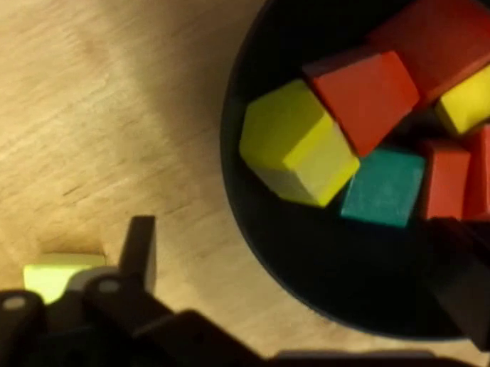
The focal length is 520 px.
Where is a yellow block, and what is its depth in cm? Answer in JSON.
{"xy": [482, 96], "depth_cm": 22.0}
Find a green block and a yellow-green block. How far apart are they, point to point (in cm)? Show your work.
Green block: pixel (381, 193), depth ≈ 23.3 cm
Yellow-green block: pixel (49, 273), depth ≈ 25.3 cm
Offset in the image plane ≈ 15.9 cm
Depth offset = 25.3 - 23.3 = 2.0 cm
Distance = sqrt(offset in the image plane^2 + depth offset^2) = sqrt(15.9^2 + 2.0^2) = 16.0 cm
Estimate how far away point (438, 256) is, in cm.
15.4
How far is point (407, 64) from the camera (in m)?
0.212
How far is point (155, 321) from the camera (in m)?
0.097
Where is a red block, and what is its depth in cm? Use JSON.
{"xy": [447, 35], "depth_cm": 20.7}
